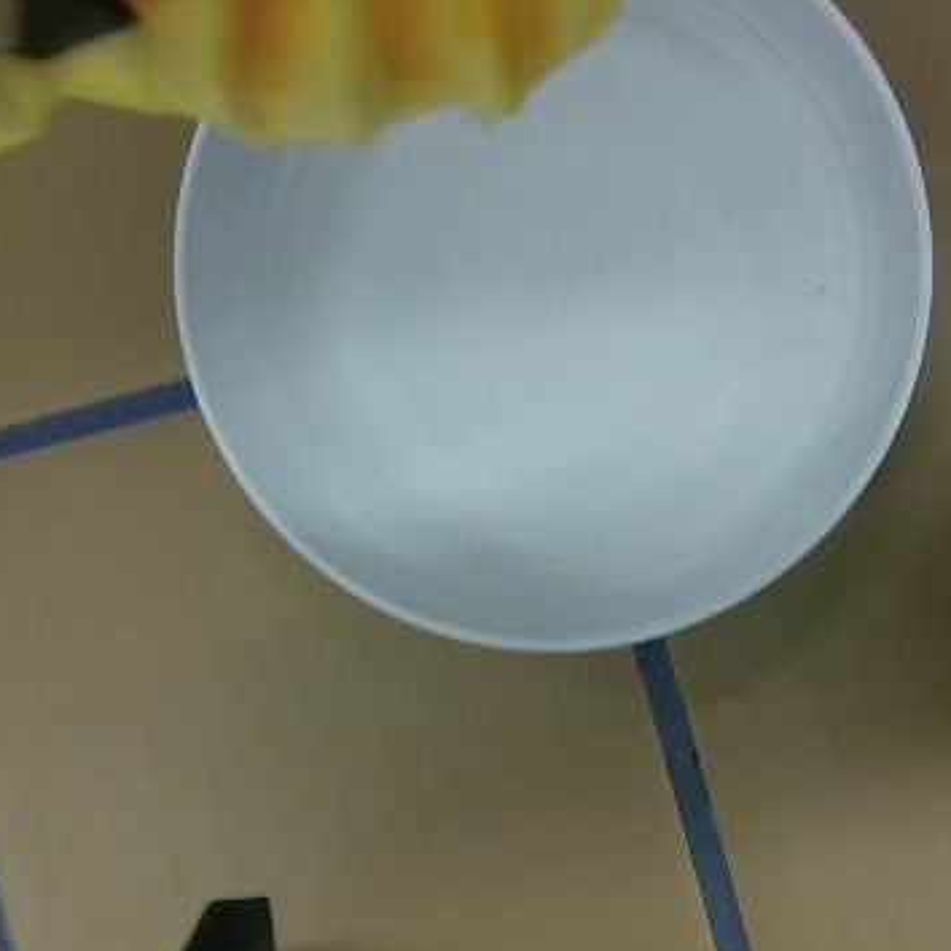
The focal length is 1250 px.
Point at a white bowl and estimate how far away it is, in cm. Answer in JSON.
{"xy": [554, 374], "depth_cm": 34.8}
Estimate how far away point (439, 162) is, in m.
0.346
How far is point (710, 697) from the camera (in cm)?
35.6
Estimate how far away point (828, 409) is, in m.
0.328
